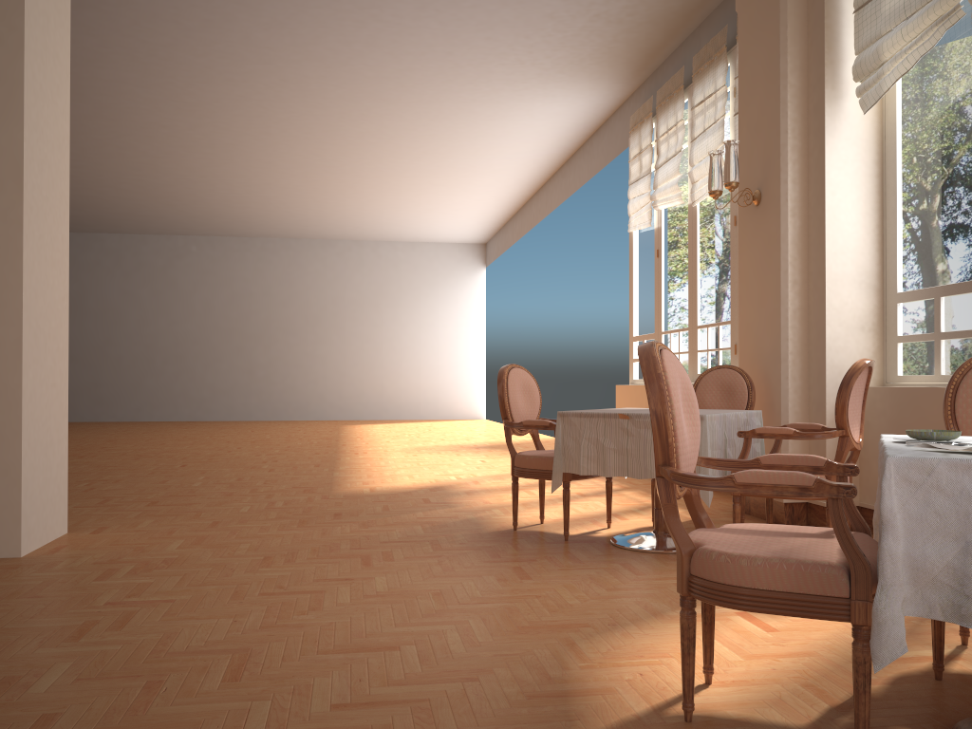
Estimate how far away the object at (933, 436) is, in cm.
197.7
